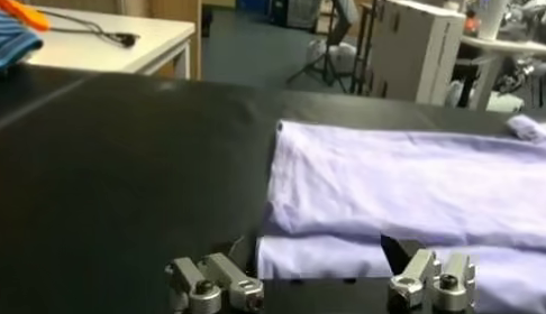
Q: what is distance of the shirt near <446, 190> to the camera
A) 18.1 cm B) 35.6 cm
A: B)
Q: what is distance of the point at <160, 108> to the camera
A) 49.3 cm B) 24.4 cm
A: A)
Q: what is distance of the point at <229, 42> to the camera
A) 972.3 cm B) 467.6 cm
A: B)
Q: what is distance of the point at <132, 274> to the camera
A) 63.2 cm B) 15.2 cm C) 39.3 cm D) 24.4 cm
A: D)
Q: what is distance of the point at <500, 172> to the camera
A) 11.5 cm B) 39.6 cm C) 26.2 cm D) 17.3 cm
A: B)
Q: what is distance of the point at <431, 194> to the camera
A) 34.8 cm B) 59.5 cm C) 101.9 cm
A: A)
